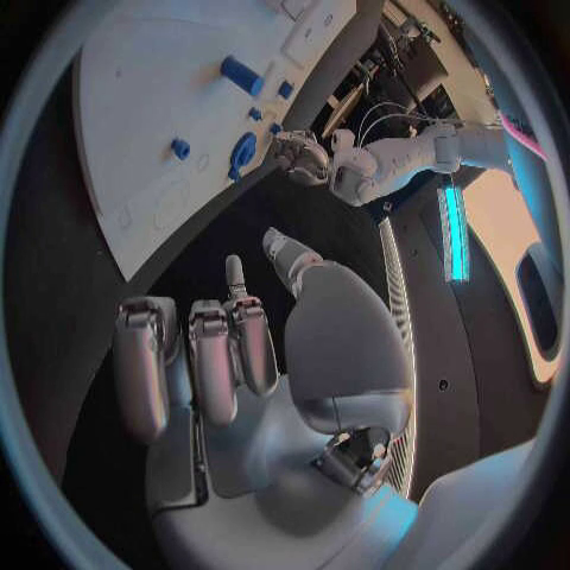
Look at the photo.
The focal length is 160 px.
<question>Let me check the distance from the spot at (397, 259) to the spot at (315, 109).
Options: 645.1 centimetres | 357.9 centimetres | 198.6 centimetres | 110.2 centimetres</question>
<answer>198.6 centimetres</answer>
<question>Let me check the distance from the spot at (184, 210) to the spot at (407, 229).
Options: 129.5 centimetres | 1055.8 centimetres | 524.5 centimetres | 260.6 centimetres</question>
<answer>260.6 centimetres</answer>
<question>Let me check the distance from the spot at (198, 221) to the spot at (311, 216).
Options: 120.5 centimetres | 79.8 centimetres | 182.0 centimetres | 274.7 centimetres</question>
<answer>120.5 centimetres</answer>
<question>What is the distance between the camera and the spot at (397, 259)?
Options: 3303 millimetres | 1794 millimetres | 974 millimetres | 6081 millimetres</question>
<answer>1794 millimetres</answer>
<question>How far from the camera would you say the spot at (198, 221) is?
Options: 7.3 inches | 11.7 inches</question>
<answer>11.7 inches</answer>
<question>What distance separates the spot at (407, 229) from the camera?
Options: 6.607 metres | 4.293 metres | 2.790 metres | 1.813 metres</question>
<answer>1.813 metres</answer>
